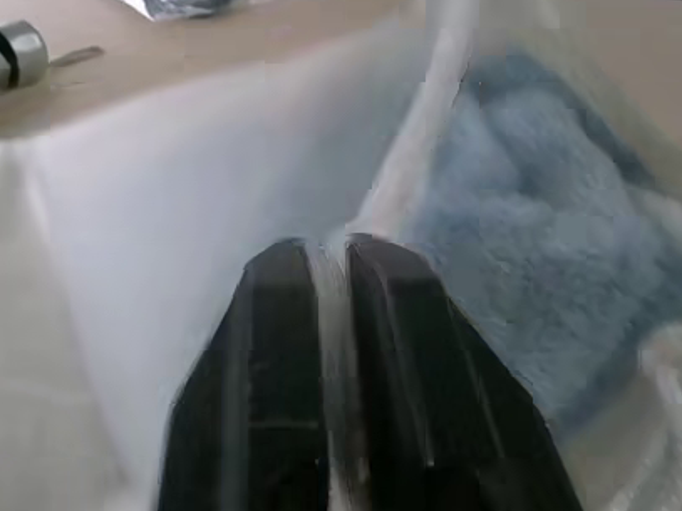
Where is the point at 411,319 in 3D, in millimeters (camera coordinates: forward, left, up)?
(71, -7, -7)

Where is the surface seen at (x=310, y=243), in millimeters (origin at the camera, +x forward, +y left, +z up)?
(90, 4, 2)

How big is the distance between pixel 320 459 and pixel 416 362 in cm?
1.4

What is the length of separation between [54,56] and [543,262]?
389 mm

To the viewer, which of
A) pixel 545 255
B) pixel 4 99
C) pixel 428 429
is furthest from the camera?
pixel 4 99

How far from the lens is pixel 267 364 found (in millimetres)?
66

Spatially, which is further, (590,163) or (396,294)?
(590,163)

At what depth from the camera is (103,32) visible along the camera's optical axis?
1.516 feet

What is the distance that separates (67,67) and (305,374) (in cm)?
40.6

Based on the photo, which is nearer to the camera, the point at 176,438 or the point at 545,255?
the point at 176,438

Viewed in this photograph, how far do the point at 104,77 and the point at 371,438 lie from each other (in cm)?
38.6

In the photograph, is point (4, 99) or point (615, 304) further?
point (4, 99)

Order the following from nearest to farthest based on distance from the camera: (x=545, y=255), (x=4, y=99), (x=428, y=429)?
(x=428, y=429)
(x=545, y=255)
(x=4, y=99)

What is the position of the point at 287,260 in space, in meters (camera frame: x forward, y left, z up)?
(0.083, 0.007, -0.001)

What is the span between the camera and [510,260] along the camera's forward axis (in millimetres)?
135

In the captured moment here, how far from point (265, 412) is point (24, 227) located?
17.6cm

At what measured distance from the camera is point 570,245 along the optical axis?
5.48 inches

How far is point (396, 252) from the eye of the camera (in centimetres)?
8.4

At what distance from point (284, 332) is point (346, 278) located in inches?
0.74

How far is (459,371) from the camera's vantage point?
0.07 m

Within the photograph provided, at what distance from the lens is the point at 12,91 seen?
1.203 feet

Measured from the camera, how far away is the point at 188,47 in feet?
1.47

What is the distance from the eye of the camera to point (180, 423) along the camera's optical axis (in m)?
0.07
